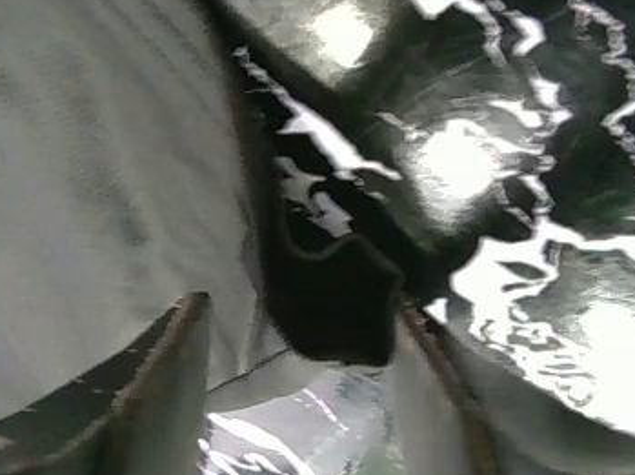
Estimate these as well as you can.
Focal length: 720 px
### Is the spot at pixel (423, 68) nearer the camera than the spot at pixel (557, 312), or is it the reverse? Tell me briefly.
the spot at pixel (423, 68)

### How far does the spot at pixel (614, 53) lie from the point of view of this shot? Tell me briefly.
9.0cm or so.

### Would you say the spot at pixel (57, 250) sits under 39cm away from the camera?
Yes

### Between the spot at pixel (557, 312) and the spot at pixel (57, 250), what's the distance? Tell me briefly.
Approximately 14.1cm.

